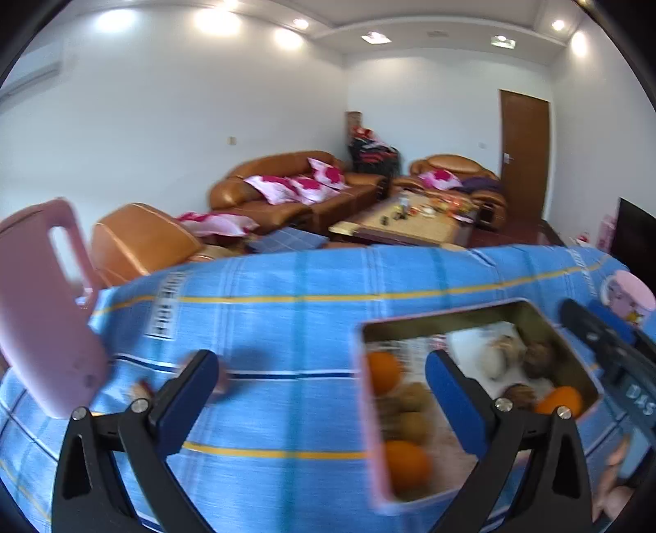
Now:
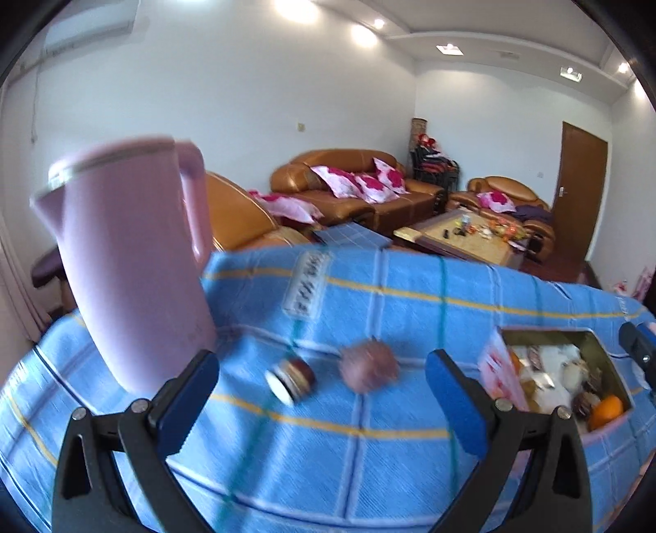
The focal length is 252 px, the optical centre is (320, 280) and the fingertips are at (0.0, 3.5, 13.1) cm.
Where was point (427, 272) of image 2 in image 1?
[282, 270]
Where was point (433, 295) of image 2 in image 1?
[288, 295]
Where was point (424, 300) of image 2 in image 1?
[277, 303]
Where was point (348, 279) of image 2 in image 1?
[199, 294]
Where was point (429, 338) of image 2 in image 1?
[284, 345]
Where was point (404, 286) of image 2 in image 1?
[256, 291]
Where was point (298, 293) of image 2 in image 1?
[155, 317]
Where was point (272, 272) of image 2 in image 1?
[140, 300]
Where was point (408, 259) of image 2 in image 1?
[263, 261]
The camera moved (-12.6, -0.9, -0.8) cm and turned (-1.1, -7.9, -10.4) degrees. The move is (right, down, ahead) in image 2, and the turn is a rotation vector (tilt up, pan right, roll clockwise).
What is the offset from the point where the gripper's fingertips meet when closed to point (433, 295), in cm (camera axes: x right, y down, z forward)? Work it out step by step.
In image 1: (288, 295)
Lens distortion: too large to triangulate
Estimated depth: about 26.3 cm
Right of the camera: about 12.7 cm
Down from the camera: about 1.7 cm
Offset = (right, down, depth) - fingertips = (12.7, 1.7, 26.3) - (0.0, 3.5, 13.1) = (12.7, -1.8, 13.2) cm
Between the fingers? no
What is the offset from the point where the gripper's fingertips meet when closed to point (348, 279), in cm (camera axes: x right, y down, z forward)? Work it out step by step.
In image 1: (199, 294)
Lens distortion: too large to triangulate
Estimated depth: about 27.6 cm
Right of the camera = (x - centre x) * depth / focal length = (348 - 320) * 27.6 / 252 = 3.1 cm
Down from the camera = (y - centre y) * depth / focal length = (279 - 280) * 27.6 / 252 = -0.1 cm
Offset = (right, down, depth) - fingertips = (3.1, -0.1, 27.6) - (0.0, 3.5, 13.1) = (3.1, -3.6, 14.5) cm
Between the fingers? no
